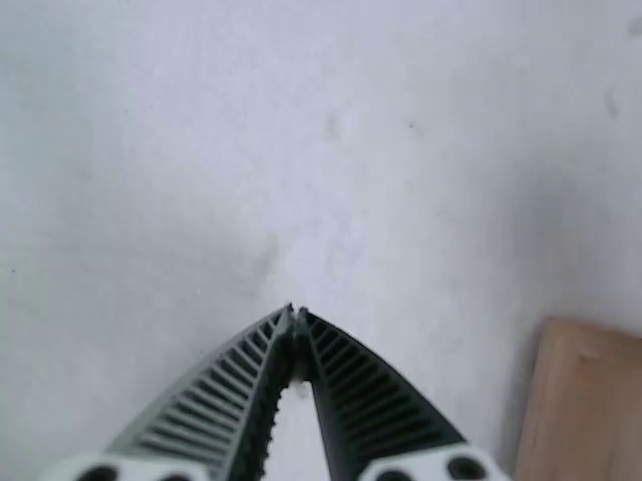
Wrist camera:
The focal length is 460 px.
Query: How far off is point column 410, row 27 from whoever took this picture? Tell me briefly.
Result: Relative to the camera, point column 410, row 27 sits at a depth of 148 mm.
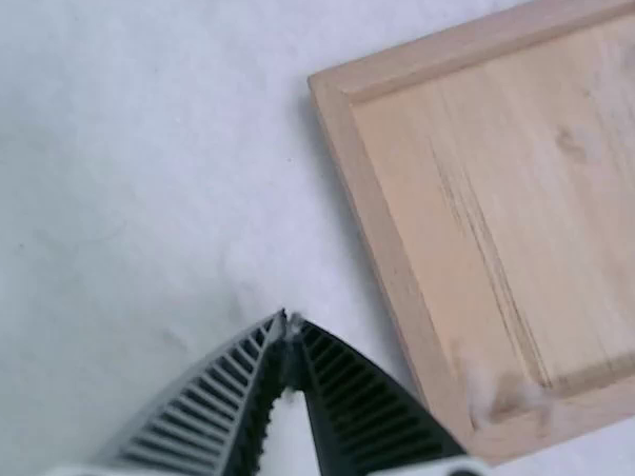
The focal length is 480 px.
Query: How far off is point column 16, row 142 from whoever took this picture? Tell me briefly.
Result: Relative to the camera, point column 16, row 142 sits at a depth of 139 mm.
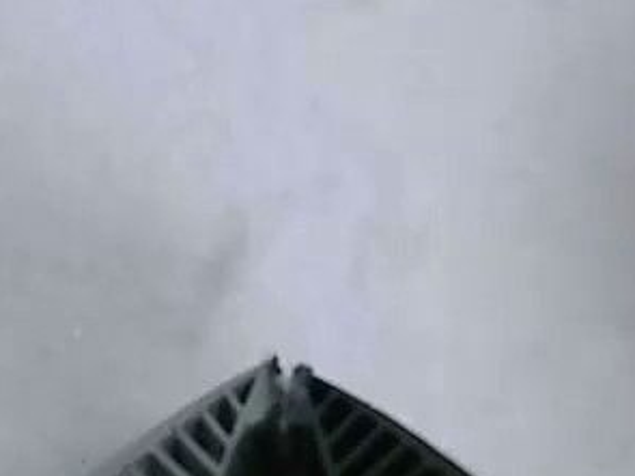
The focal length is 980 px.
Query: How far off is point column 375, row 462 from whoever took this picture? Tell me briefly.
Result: Relative to the camera, point column 375, row 462 sits at a depth of 117 mm.
